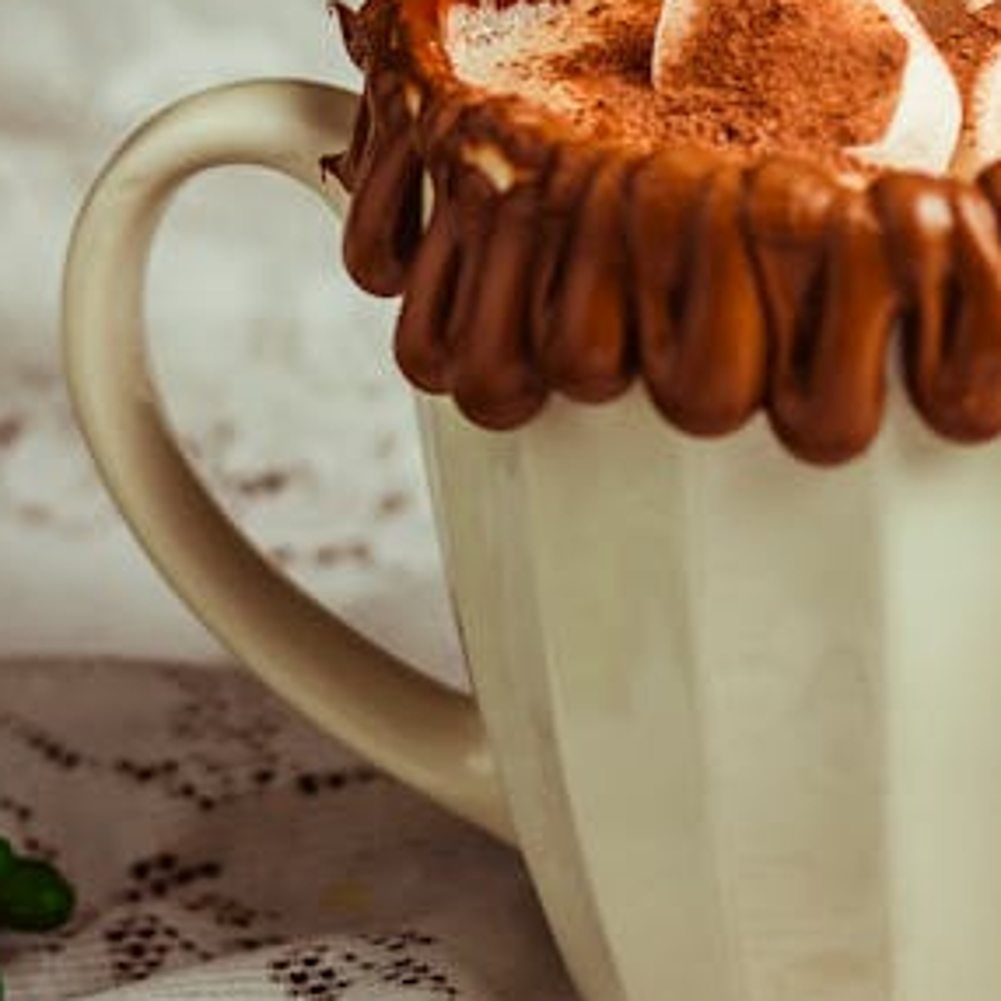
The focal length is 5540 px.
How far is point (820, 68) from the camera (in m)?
0.469
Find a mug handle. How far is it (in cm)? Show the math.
Pixel: (183, 498)
Edges: (134, 134), (505, 841)
Span in pixels = sqrt((505 - 134)^2 + (841 - 134)^2) = 798 px
Actual span: about 7.3 cm
Distance from the camera = focal length * actual span / span in pixels = 5540 * 7.3 / 798 = 50.7 cm
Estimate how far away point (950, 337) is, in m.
0.444
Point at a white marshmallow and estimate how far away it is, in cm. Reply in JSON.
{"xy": [824, 12], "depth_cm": 47.3}
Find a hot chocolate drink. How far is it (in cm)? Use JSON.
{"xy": [796, 404], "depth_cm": 44.5}
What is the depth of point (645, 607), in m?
0.460
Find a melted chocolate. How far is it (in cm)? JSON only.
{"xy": [894, 246], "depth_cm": 44.2}
